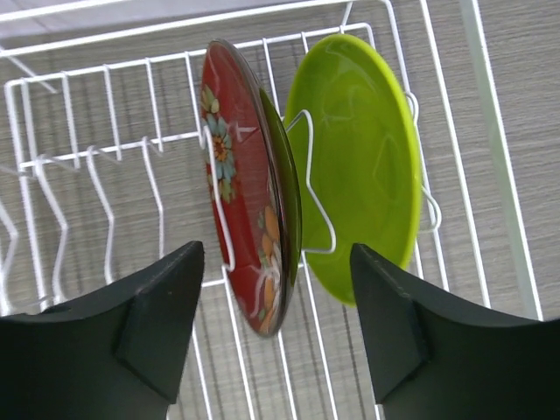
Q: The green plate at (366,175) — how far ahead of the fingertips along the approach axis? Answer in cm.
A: roughly 4.9cm
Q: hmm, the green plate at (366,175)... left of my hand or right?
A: right
